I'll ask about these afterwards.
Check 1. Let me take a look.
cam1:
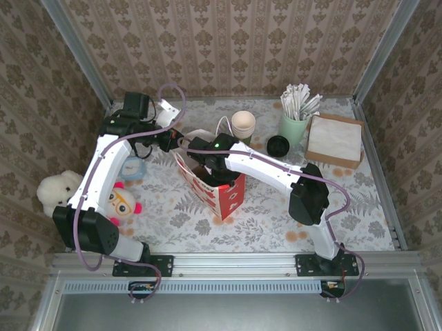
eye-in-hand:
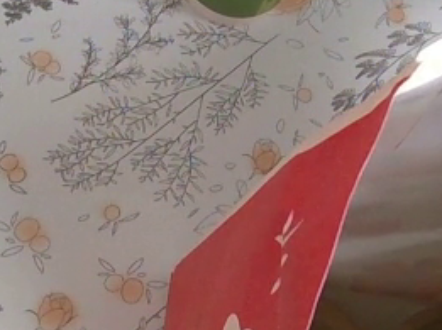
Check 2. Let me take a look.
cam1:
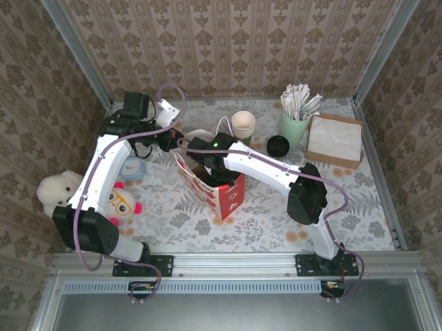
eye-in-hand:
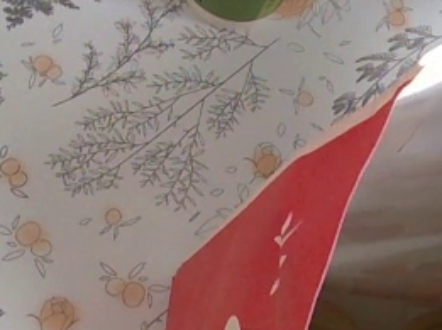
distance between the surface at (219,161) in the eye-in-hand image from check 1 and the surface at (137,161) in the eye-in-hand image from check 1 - 4.5cm
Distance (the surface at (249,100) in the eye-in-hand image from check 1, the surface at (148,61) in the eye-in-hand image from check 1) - 6.2cm
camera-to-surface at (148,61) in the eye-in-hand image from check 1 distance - 38.4cm
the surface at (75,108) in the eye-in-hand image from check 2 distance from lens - 36.8cm
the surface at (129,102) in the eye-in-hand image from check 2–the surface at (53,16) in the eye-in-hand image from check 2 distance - 6.6cm
